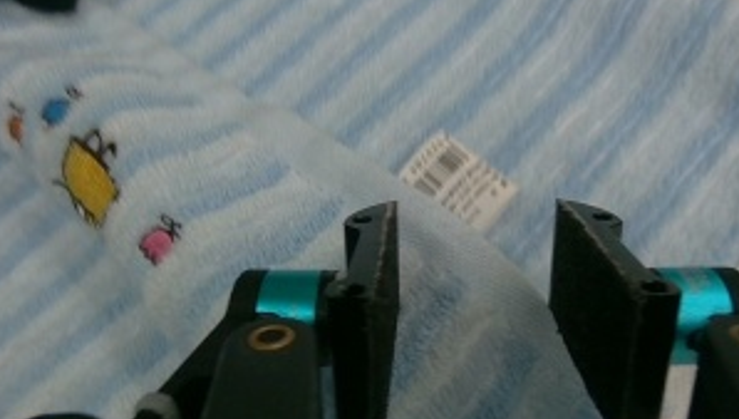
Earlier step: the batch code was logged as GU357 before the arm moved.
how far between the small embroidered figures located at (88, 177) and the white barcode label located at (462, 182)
8.9 cm

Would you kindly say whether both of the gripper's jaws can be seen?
Yes, both of the gripper's jaws are visible.

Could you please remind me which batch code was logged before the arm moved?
GU357

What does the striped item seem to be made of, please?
Soft, fuzzy fabric

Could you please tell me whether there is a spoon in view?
No, there isn't.

